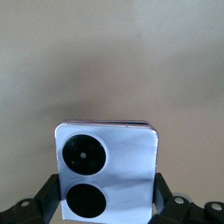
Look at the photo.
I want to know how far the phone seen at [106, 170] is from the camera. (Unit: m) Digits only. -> 0.127
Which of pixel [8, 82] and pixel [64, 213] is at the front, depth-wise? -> pixel [64, 213]
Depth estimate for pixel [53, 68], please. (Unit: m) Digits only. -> 0.301
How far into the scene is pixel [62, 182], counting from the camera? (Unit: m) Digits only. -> 0.138
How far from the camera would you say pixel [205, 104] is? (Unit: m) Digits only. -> 0.312
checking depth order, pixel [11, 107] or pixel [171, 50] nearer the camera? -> pixel [171, 50]
